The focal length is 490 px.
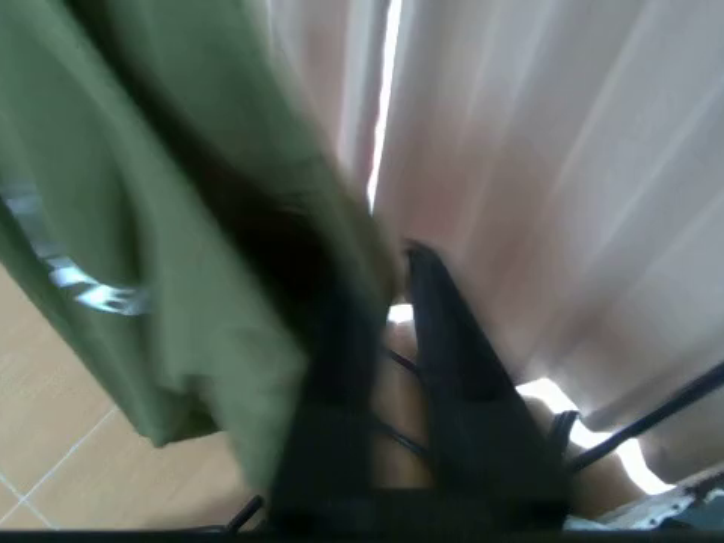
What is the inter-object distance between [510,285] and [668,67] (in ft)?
1.484

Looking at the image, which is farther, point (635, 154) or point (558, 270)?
point (558, 270)

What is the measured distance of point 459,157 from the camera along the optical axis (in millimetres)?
756

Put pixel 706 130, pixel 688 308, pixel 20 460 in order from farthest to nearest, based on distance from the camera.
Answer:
pixel 20 460, pixel 688 308, pixel 706 130

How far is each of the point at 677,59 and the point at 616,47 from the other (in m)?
0.063

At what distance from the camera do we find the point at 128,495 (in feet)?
3.216

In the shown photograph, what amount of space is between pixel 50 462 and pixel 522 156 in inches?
42.99

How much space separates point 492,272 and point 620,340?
0.248 meters

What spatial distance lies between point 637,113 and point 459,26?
236 millimetres

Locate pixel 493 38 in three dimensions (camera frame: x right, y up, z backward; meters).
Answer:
(0.163, 0.288, -0.605)

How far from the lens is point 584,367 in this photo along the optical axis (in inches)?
37.96

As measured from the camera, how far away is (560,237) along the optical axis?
76.3 centimetres

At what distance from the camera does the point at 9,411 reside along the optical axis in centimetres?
105.7

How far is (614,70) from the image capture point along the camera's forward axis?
1.808 feet

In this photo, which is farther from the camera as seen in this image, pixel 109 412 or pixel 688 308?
pixel 109 412

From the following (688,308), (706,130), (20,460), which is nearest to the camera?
(706,130)

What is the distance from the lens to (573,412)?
107.0 cm

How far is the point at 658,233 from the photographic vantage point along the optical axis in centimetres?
67.4

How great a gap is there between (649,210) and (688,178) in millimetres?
66

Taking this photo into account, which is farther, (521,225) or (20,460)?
(20,460)

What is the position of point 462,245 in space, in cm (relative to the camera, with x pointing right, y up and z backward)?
(18.1, 4.8, -89.5)

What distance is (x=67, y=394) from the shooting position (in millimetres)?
1081

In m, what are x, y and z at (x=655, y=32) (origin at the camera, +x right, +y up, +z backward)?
(0.304, 0.248, -0.509)
